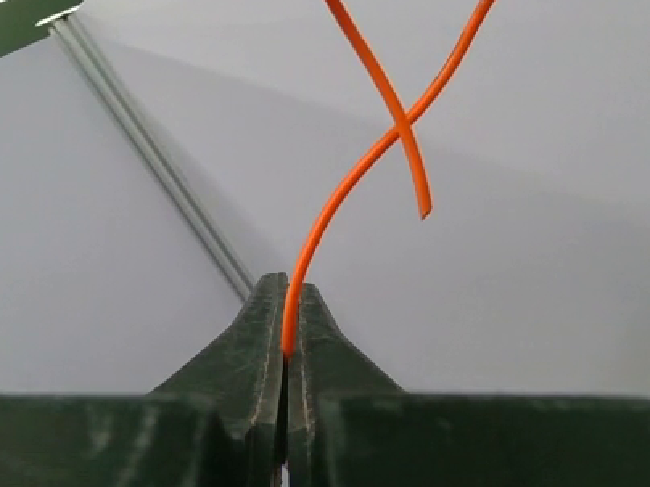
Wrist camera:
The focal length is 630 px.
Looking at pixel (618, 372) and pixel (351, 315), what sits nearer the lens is pixel (618, 372).
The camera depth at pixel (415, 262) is 80.0 cm.
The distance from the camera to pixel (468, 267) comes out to 75.5 cm.
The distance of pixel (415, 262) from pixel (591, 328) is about 21.3 cm.
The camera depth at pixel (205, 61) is 78.6 cm.
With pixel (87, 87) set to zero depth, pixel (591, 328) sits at -19.0 cm.
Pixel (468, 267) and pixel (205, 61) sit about 41.5 cm from each other.
